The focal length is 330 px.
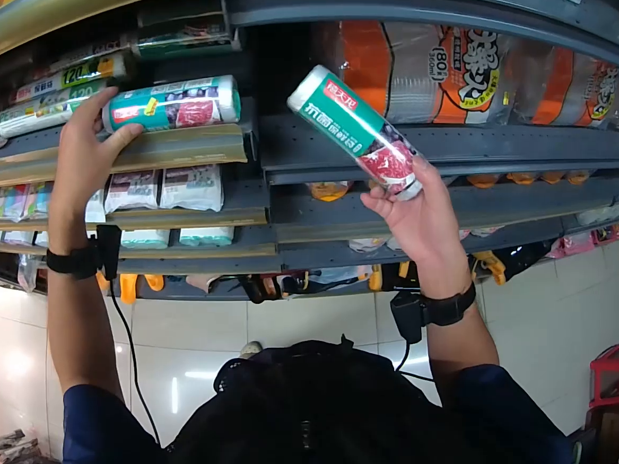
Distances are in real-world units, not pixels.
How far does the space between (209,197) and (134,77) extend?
0.26m

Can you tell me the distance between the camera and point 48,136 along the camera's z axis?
37.4 centimetres

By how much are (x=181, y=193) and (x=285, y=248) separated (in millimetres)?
481

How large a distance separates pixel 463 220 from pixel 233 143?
824 millimetres

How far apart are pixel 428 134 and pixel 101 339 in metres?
0.55

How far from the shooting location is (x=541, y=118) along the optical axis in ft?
1.51

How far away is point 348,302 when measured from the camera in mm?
1408

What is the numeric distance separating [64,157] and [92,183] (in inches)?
1.78

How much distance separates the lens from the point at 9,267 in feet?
3.56

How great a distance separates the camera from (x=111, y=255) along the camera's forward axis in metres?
0.36

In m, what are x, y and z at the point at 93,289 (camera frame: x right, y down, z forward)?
(-0.255, 0.077, 0.327)

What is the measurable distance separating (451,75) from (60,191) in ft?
1.69

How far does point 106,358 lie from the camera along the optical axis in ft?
1.08

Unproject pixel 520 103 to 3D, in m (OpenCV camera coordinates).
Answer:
(0.388, -0.208, 0.463)

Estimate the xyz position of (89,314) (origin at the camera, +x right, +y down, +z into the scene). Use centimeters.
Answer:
(-25.1, 10.7, 31.1)

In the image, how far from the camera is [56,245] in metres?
0.28

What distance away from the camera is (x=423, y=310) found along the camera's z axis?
1.257 feet

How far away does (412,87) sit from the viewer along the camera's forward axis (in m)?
0.40
